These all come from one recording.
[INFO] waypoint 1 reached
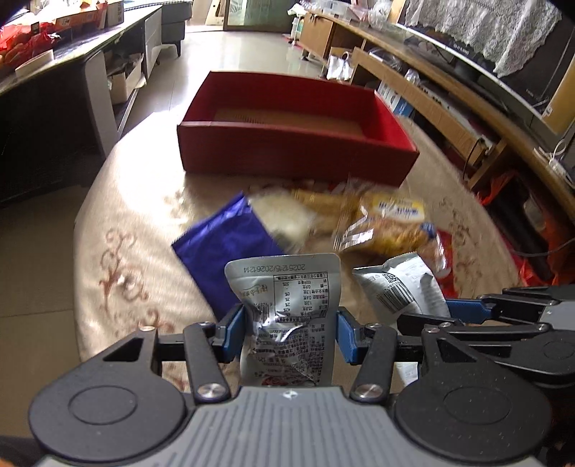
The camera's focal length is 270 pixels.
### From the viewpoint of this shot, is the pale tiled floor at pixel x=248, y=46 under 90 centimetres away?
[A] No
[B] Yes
[A] No

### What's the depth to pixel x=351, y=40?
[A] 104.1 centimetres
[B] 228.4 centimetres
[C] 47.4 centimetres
[A] 104.1 centimetres

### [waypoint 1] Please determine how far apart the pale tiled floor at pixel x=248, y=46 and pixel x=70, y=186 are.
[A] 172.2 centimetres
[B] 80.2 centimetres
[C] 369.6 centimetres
[A] 172.2 centimetres

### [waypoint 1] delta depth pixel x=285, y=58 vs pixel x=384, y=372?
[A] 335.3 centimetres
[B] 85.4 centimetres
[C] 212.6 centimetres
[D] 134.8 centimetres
[D] 134.8 centimetres

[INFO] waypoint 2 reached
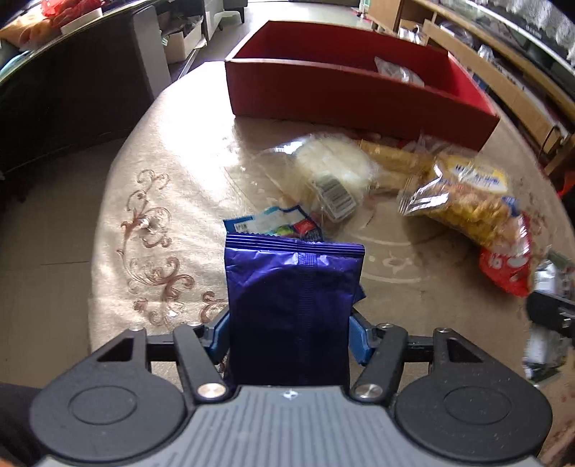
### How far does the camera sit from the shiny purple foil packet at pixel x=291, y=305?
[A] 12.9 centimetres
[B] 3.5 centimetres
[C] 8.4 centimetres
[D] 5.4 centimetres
[A] 12.9 centimetres

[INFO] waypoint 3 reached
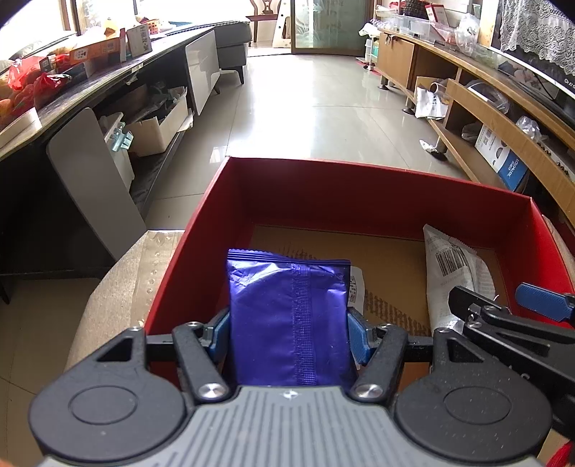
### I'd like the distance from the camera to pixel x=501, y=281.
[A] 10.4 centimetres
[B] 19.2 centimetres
[B] 19.2 centimetres

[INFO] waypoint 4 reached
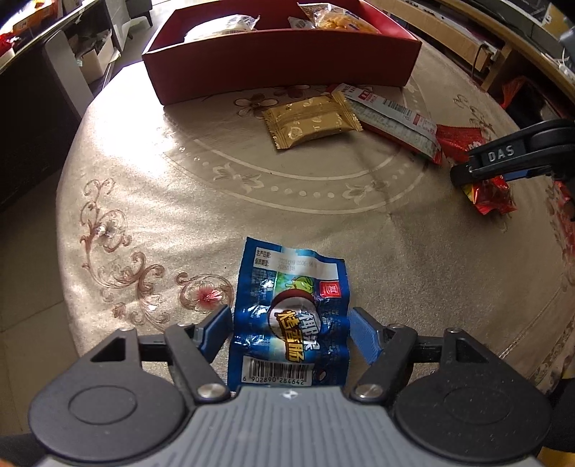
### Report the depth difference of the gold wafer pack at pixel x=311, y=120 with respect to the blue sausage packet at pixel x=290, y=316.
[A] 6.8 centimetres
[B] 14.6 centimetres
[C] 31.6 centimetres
[A] 6.8 centimetres

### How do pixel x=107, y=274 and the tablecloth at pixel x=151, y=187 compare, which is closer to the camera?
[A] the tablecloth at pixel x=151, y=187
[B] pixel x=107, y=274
[B] pixel x=107, y=274

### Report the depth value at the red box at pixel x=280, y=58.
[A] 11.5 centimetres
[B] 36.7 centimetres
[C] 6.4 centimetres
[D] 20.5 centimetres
[D] 20.5 centimetres

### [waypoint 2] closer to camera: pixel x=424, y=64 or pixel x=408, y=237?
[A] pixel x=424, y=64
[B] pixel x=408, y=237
[B] pixel x=408, y=237

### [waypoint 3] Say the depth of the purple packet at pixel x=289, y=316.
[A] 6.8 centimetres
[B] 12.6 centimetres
[B] 12.6 centimetres

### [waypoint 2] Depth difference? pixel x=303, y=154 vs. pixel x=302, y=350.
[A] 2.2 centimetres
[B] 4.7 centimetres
[B] 4.7 centimetres

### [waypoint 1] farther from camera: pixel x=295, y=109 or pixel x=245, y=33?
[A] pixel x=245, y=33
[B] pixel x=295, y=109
[A] pixel x=245, y=33

